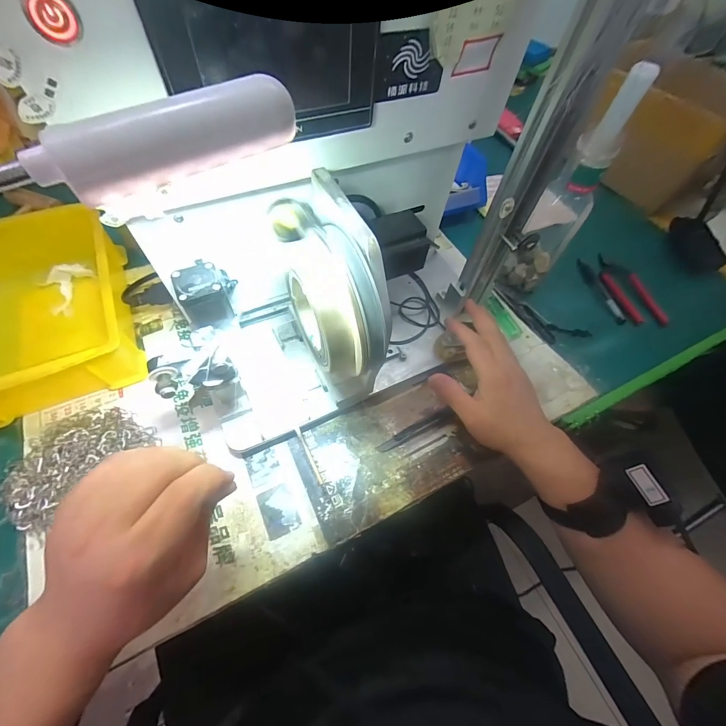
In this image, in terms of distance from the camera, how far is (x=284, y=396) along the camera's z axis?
36.1 cm

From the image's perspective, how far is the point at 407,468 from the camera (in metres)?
0.356

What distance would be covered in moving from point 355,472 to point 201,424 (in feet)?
0.572

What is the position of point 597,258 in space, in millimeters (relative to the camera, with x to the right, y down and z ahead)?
(373, -166, 539)

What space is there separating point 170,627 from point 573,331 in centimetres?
53.1

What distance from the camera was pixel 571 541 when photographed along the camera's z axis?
33.7cm

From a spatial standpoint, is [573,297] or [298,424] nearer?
[298,424]

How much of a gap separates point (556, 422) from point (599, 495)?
0.307 ft

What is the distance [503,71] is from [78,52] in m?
0.300

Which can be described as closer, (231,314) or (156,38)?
(156,38)

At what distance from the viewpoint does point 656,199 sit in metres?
0.571

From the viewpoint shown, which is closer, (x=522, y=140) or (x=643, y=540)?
(x=522, y=140)

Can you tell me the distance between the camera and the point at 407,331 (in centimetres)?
42.9

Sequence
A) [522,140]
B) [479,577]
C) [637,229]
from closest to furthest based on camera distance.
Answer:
1. [522,140]
2. [479,577]
3. [637,229]

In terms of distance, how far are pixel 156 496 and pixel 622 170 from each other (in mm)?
818

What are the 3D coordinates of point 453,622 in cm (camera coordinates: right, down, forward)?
(10.0, 28.7, 37.5)

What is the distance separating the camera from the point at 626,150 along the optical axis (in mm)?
583

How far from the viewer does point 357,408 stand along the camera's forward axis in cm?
38.5

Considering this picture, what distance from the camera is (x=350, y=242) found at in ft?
0.760

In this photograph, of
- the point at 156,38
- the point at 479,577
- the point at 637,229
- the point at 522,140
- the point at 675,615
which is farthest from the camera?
the point at 637,229

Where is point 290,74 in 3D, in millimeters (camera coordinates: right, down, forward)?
(-46, -184, 217)

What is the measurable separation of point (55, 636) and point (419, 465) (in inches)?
11.32

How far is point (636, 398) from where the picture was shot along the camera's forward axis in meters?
0.984
